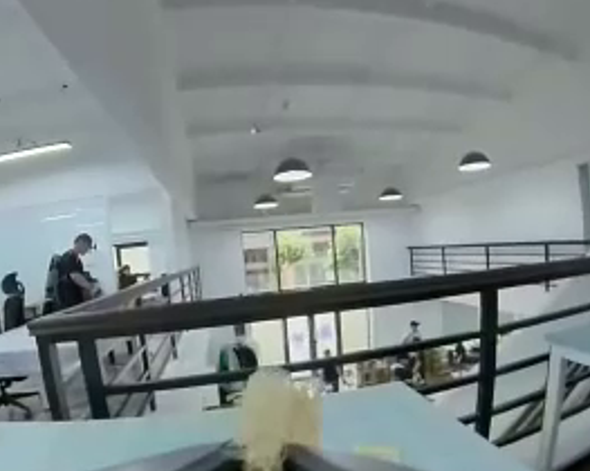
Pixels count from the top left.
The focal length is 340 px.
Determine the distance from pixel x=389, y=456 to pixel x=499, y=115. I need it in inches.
249.4in
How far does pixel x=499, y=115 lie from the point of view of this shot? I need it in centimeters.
532.4cm
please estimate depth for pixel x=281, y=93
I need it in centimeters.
480.0cm
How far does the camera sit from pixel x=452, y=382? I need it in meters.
1.122m
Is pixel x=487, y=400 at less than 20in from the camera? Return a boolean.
false
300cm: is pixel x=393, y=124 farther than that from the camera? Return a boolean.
true
